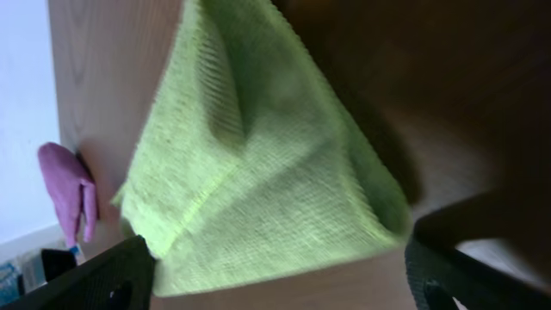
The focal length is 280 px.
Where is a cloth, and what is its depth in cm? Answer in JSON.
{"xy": [261, 199], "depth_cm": 12.9}
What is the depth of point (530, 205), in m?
0.070
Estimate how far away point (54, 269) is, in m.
0.285
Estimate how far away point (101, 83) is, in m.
0.286
